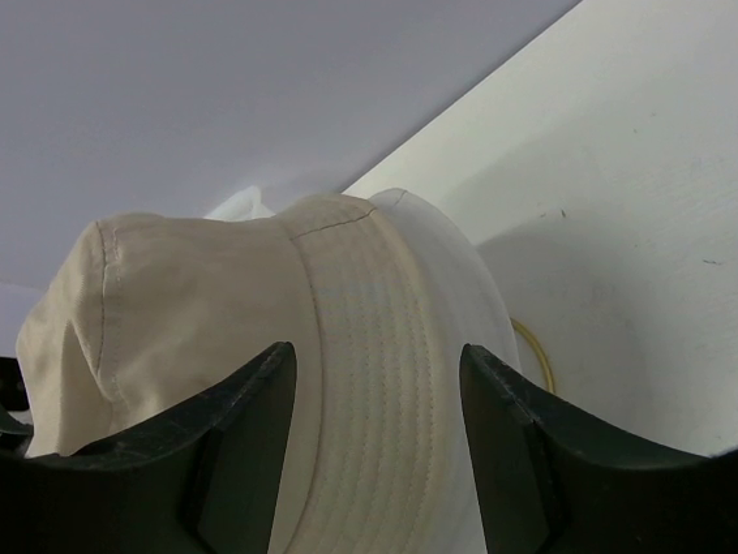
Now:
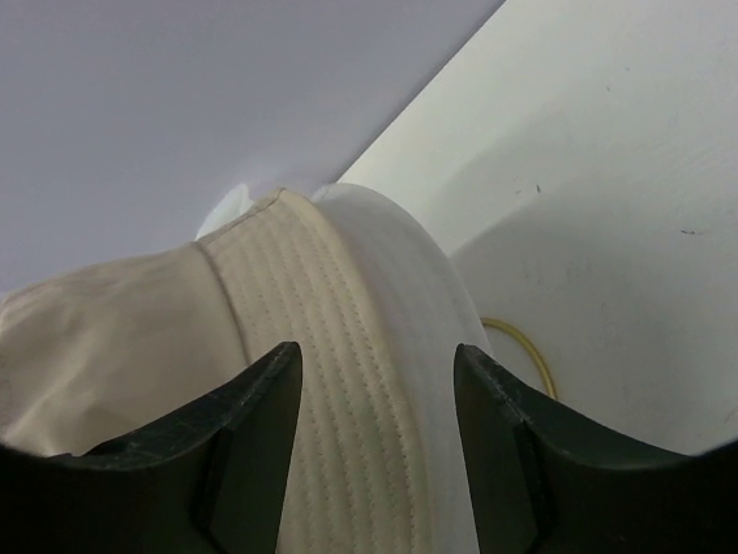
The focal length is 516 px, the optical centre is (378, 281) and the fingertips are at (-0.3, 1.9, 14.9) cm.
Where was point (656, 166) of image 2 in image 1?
[679, 201]
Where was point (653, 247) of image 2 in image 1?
[674, 272]
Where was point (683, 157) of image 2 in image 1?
[706, 196]
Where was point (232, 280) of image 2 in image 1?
[319, 277]
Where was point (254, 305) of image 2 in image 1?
[336, 302]
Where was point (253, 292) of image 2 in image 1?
[336, 290]
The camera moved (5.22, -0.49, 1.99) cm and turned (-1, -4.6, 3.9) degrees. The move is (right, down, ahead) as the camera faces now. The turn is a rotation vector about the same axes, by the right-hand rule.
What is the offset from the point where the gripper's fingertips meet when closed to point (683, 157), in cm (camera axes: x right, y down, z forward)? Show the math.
Same point in image 1: (706, 196)
Lens distortion: small
Corrected for the turn = (706, 196) rotated by (1, 4.6, -3.9) degrees = (761, 157)
Disparity in x = 761 - 683 = 78 px
Pixels from centre = 761 - 378 = 383 px
Depth = (focal length × move right - pixels from centre × move ahead) / disparity = (516 × 5.22 - 383 × 1.99) / 78 = (2693.52 - 762.17) / 78 = 1931.35 / 78 = 24.8 cm
Right of the camera ≈ 15.0 cm
Down from the camera ≈ -6.0 cm
From the fingertips = (right, down, depth) - fingertips = (15.0, -6.0, 24.8) - (-0.3, 1.9, 14.9) = (15.3, -7.9, 9.9) cm
If I closed now, would that point be between the fingertips? no
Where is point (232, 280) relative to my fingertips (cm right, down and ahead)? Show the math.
Same point in image 1: (319, 277)
Lens distortion: small
Corrected for the turn = (319, 277) rotated by (1, 4.6, -3.9) degrees = (360, 271)
Disparity in x = 360 - 232 = 128 px
Pixels from centre = 360 - 378 = -18 px
Depth = (focal length × move right - pixels from centre × move ahead) / disparity = (516 × 5.22 - (-18) × 1.99) / 128 = (2693.52 - (-35.82)) / 128 = 2729.34 / 128 = 21.3 cm
Right of the camera = (x - centre x) × depth / focal length = (232 - 378) × 21.3 / 516 = -6.0 cm
Down from the camera = (y - centre y) × depth / focal length = (280 - 281) × 21.3 / 516 = 0.0 cm
From the fingertips = (right, down, depth) - fingertips = (-6.0, 0.0, 21.3) - (-0.3, 1.9, 14.9) = (-5.7, -1.9, 6.4) cm
If I closed now, would that point be between the fingertips? no
